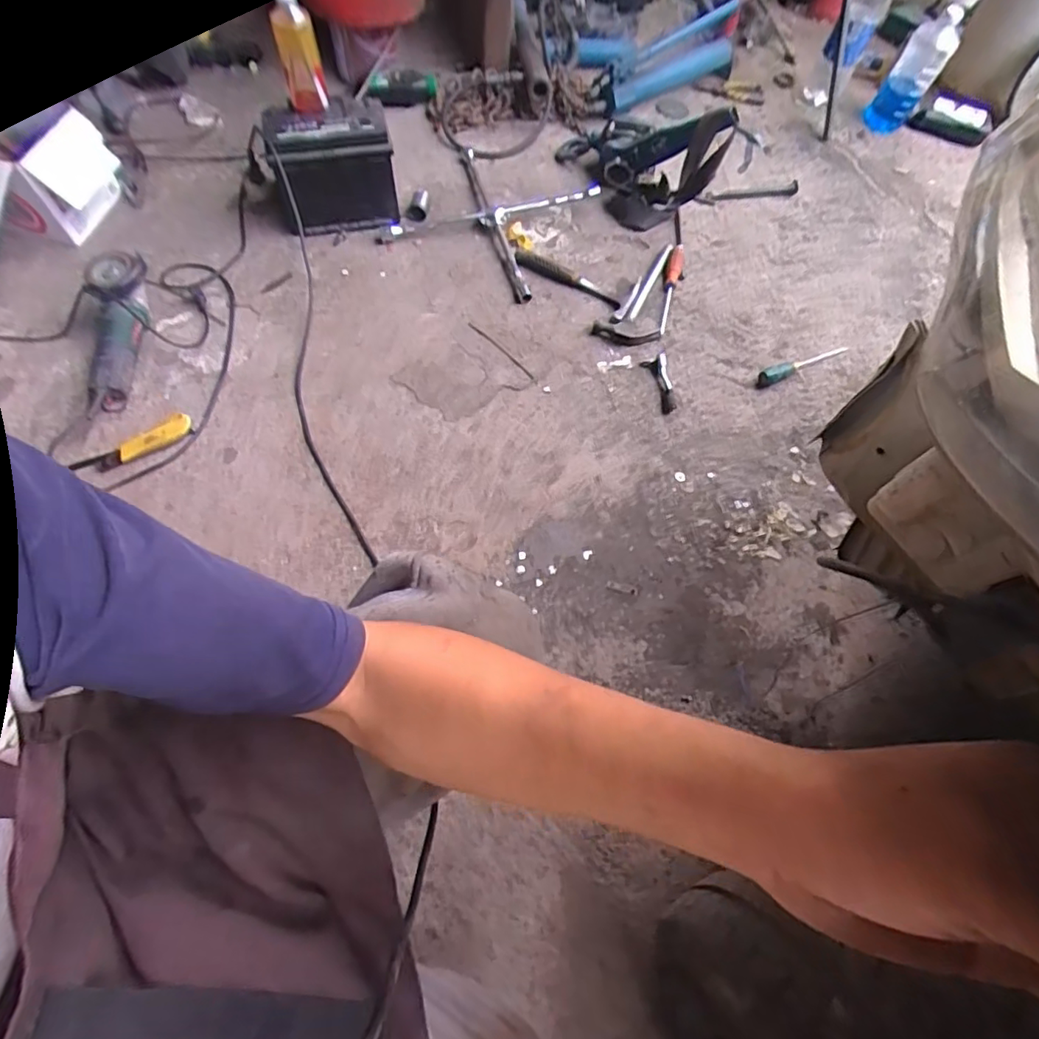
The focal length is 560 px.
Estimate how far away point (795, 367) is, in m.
1.10
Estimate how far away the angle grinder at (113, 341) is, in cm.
94.2
